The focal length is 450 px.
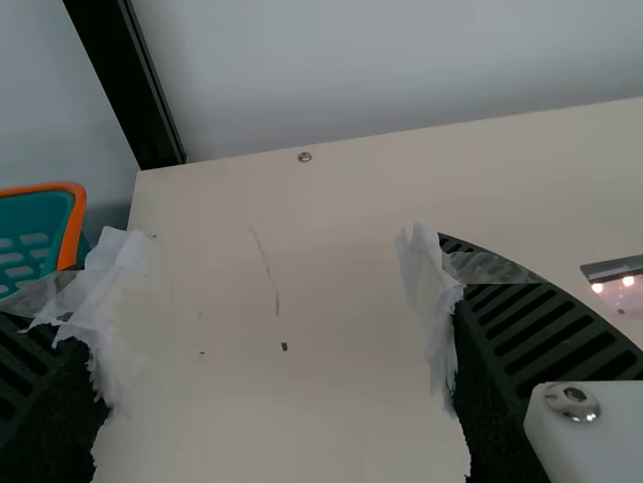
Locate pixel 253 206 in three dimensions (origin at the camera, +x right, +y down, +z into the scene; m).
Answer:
(-0.061, -0.031, 0.399)

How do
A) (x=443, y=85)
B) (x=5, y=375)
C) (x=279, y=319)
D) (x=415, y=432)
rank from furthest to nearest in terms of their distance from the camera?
(x=443, y=85), (x=279, y=319), (x=415, y=432), (x=5, y=375)

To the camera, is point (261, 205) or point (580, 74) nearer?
point (261, 205)

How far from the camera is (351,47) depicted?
1.421 feet

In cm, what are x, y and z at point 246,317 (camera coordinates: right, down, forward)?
(-5.5, 5.6, 32.9)

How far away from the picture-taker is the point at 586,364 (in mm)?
75

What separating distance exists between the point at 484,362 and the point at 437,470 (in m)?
0.216

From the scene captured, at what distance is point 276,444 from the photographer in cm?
27.2

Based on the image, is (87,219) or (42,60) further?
(87,219)

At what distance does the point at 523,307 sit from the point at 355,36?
0.398 m

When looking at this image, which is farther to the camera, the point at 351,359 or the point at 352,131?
the point at 352,131

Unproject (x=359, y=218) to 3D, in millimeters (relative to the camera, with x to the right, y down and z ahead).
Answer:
(33, -20, 385)

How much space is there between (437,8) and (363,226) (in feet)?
0.731

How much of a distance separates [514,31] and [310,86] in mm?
212

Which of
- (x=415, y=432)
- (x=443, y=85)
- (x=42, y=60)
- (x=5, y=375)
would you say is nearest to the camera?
(x=5, y=375)

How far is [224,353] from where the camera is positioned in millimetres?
312

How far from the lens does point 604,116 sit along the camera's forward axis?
0.464m

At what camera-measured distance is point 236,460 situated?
26.8 cm

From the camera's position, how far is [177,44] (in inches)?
16.02

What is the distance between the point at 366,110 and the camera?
0.485 metres

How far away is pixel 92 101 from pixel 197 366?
0.932 ft

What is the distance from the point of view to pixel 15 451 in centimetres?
7.3

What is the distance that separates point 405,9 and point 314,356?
32.6 cm
